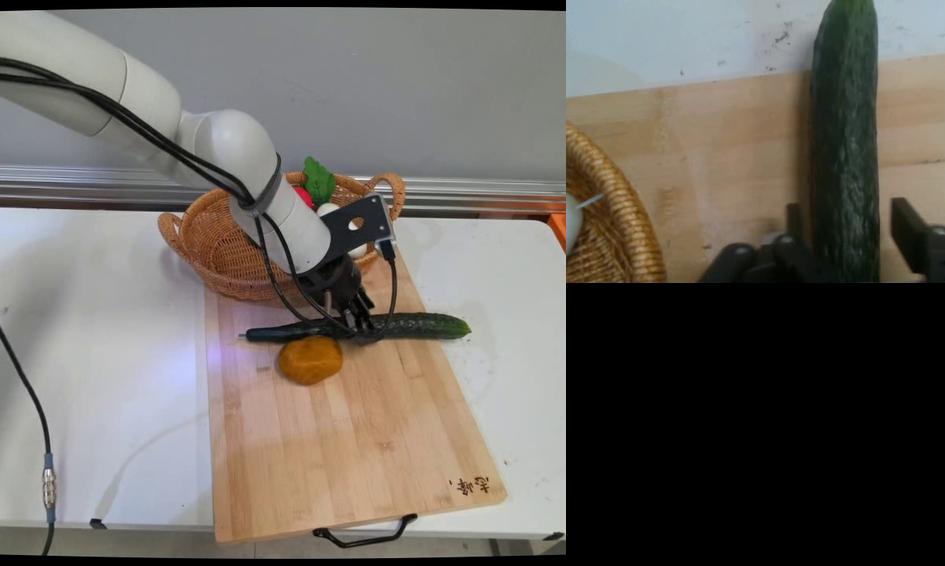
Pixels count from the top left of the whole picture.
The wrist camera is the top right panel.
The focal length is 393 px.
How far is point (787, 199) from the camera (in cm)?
23.5
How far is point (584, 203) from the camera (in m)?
0.21
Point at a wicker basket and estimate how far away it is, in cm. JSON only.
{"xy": [611, 215], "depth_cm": 16.4}
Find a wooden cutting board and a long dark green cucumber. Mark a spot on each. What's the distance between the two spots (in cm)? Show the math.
Wooden cutting board: pixel (729, 144), depth ≈ 25.0 cm
Long dark green cucumber: pixel (846, 130), depth ≈ 20.7 cm
Difference across the image ≈ 6.7 cm
Depth difference = 25.0 - 20.7 = 4.3 cm
Straight-line distance = √(difference across the image² + depth difference²) = √(6.7² + 4.3²) = 8.0 cm
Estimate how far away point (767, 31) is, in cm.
29.0
